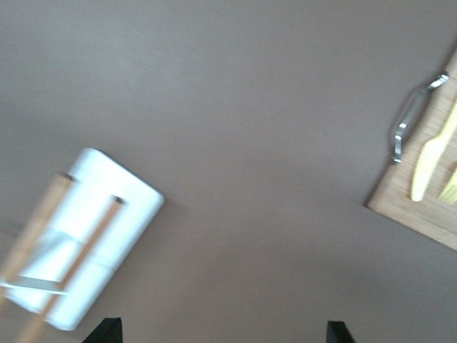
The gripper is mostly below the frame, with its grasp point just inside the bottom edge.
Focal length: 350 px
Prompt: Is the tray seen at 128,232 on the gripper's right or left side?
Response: Compared with the jaws, the tray seen at 128,232 is off to the left.

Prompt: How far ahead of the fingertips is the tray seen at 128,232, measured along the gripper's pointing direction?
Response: The tray seen at 128,232 lies ahead of the gripper tips, along the gripper axis, by 276mm.

